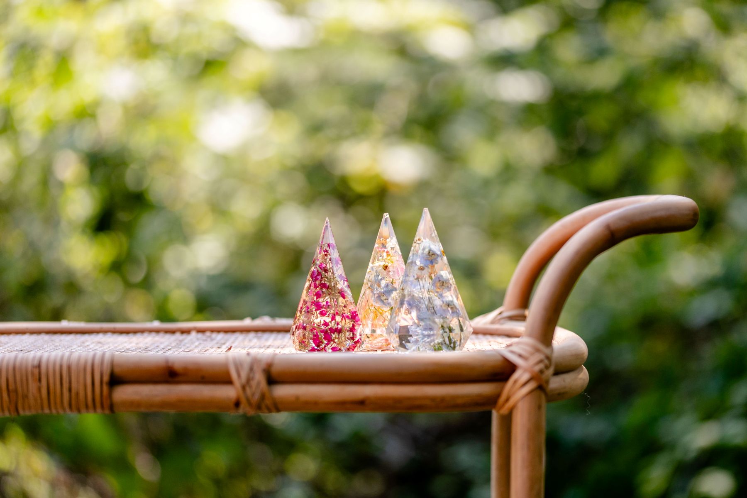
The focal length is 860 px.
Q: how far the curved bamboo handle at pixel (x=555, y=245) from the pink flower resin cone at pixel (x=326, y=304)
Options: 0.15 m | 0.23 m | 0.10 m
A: 0.23 m
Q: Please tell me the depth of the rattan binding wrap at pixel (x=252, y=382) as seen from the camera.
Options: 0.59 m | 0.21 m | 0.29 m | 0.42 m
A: 0.59 m
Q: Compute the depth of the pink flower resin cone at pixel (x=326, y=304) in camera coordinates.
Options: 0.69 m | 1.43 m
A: 0.69 m
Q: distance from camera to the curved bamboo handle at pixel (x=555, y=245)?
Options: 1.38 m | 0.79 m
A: 0.79 m
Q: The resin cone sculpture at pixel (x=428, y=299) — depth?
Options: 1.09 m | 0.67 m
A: 0.67 m
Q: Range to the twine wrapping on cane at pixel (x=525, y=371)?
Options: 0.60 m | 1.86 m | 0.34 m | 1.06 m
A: 0.60 m
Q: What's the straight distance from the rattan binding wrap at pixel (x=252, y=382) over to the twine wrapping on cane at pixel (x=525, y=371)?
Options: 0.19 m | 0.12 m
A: 0.19 m
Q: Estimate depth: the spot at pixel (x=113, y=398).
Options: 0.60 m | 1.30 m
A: 0.60 m
